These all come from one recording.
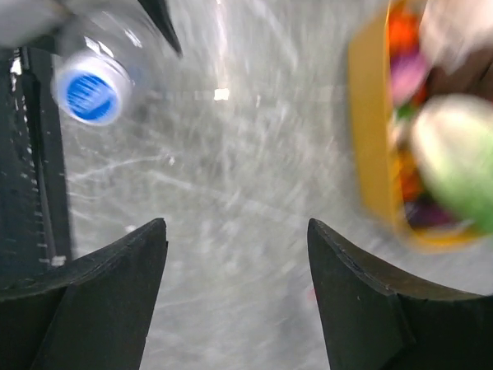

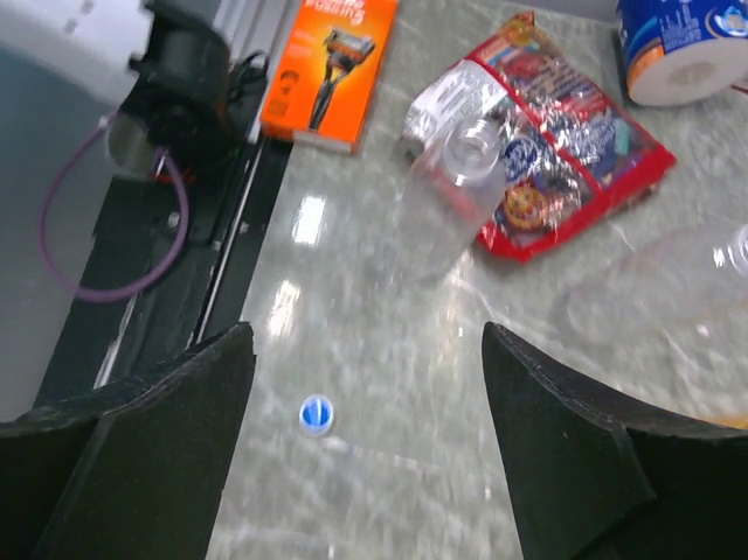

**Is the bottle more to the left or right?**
right

